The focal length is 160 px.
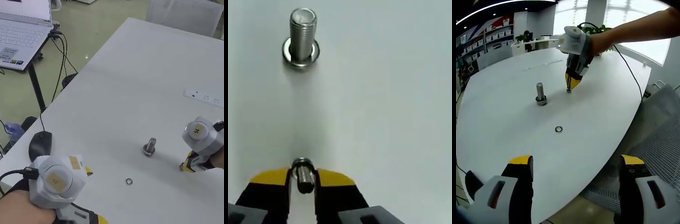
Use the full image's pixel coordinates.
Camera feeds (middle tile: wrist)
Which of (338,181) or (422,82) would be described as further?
(422,82)

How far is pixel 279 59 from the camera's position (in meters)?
0.146

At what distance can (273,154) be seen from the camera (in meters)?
0.132

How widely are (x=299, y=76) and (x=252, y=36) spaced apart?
74 millimetres

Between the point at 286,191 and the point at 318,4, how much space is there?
20.6 centimetres

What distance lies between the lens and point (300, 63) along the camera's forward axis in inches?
5.42

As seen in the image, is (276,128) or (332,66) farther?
(332,66)

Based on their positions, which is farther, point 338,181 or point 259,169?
point 259,169

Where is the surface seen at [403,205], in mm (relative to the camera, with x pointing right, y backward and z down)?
(88, -164, 115)

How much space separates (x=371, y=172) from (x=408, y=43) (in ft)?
0.579

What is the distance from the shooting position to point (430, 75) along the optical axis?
0.669ft

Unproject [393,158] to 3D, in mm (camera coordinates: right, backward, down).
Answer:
(62, -166, 51)

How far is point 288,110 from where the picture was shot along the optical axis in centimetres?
14.2

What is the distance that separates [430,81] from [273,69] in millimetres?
209

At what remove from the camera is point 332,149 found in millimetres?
148

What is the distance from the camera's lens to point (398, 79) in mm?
183

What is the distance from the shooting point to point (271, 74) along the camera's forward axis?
0.142 m
